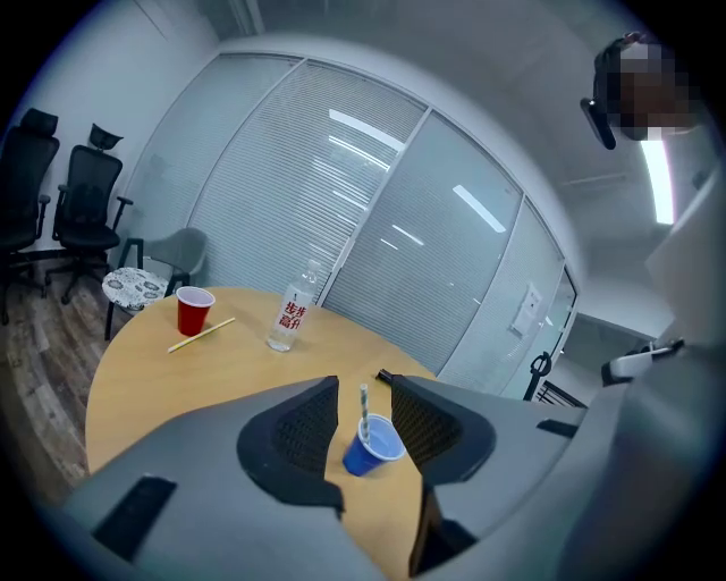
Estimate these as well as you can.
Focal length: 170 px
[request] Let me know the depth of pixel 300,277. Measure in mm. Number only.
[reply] 376
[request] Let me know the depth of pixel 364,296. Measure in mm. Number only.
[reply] 1072
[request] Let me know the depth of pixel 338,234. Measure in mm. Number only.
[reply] 987
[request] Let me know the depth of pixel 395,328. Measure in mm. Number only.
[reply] 1138
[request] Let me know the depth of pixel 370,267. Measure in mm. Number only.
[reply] 1045
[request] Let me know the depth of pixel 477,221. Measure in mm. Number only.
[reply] 1087
